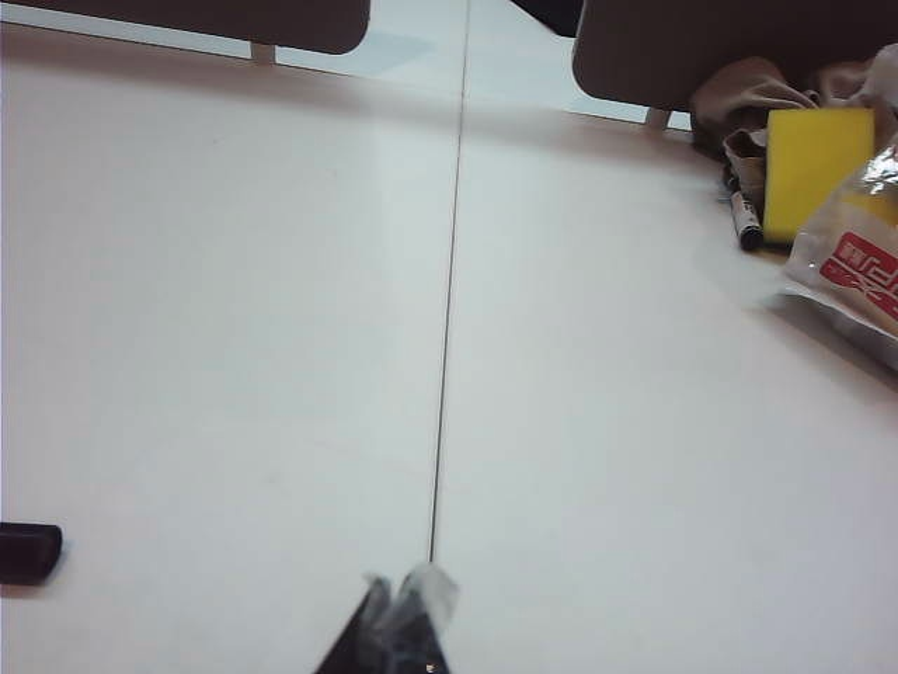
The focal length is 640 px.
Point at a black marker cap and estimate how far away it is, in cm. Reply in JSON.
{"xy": [28, 552], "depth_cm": 19.8}
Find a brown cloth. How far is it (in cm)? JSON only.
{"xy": [744, 98], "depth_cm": 55.5}
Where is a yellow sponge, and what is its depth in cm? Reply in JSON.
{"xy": [814, 169], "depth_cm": 46.2}
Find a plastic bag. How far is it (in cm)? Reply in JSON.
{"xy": [856, 259], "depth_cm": 37.0}
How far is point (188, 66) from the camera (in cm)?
59.9
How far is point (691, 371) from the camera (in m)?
0.343
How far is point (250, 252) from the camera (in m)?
0.369
